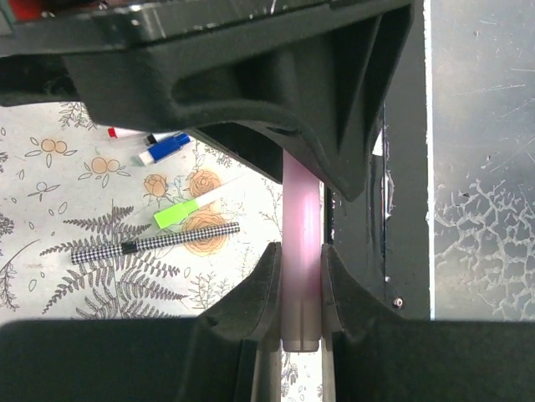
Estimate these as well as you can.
**tcp to the green-capped pen near (168, 217) along the approach axis, how far**
approx. 0.097 m

**Is the houndstooth-patterned pen near (107, 251) beyond where the jaws end up after a 0.054 m advance along their pointing direction? (Y/N)**
Y

**how far sideways is the houndstooth-patterned pen near (107, 251) from the tool tip**
left 0.157 m

